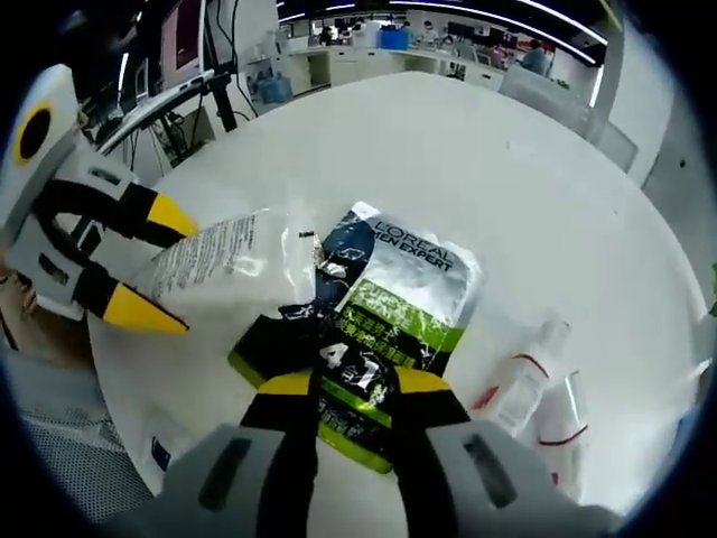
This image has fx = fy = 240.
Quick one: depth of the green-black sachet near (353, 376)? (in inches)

Estimated at 4.7 inches.

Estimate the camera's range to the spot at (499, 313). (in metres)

0.137 metres, roughly.

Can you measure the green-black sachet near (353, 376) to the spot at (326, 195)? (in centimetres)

They're about 15.5 centimetres apart.

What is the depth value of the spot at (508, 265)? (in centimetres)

15.8 centimetres.

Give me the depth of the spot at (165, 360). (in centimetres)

Around 12.4 centimetres.

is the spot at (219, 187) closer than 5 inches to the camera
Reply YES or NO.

NO

